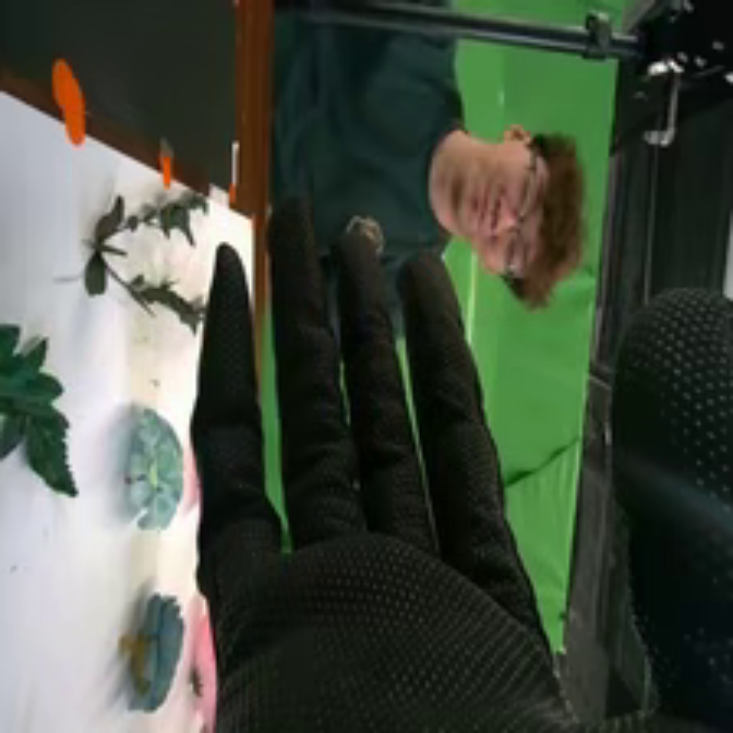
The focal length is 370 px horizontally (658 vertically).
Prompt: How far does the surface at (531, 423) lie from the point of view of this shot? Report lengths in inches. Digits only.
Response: 58.4

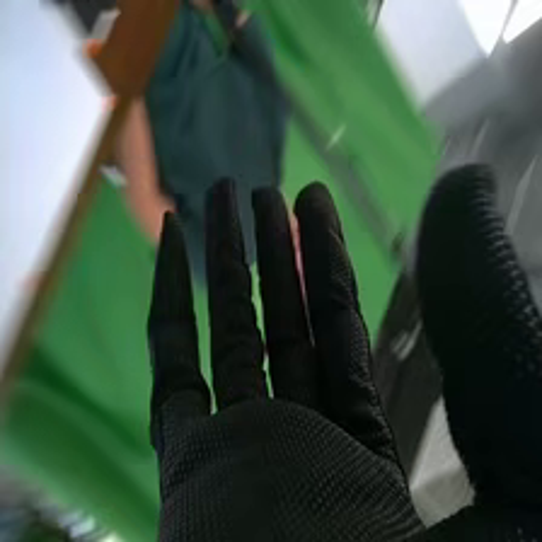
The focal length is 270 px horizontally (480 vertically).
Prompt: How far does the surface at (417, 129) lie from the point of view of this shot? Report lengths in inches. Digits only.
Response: 62.2

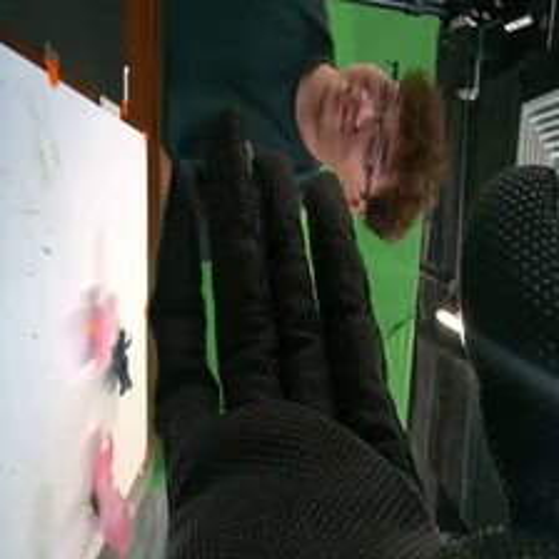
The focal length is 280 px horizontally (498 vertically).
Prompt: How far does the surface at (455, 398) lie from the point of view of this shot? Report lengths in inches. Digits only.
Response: 91.0

